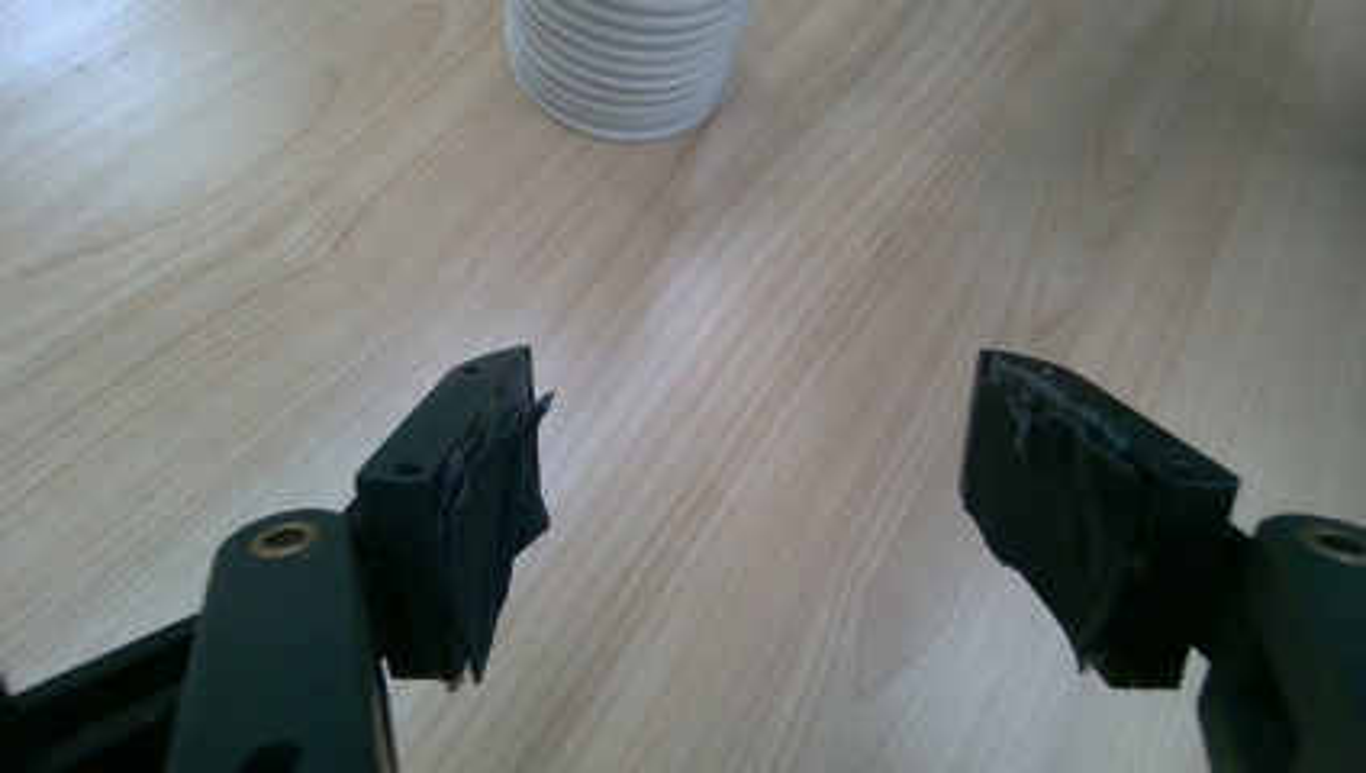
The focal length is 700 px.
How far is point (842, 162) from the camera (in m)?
0.237
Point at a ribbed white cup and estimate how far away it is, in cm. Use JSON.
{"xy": [620, 62], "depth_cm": 19.6}
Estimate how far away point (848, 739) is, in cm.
16.5
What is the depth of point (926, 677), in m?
0.174
